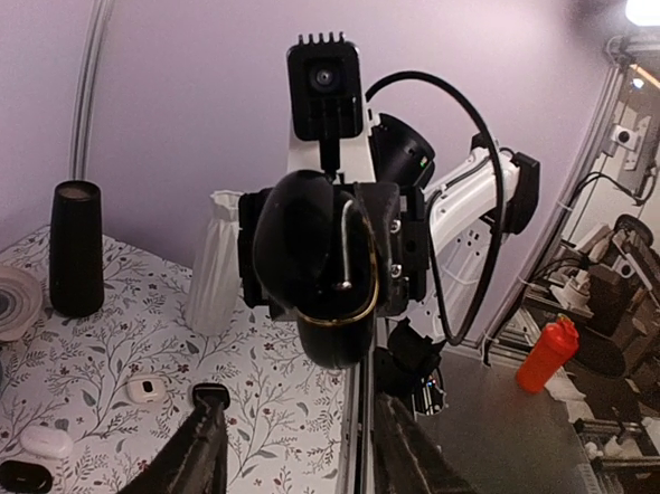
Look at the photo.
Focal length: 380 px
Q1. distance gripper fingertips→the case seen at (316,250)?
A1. 4.5 centimeters

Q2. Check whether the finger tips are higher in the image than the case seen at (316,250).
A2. no

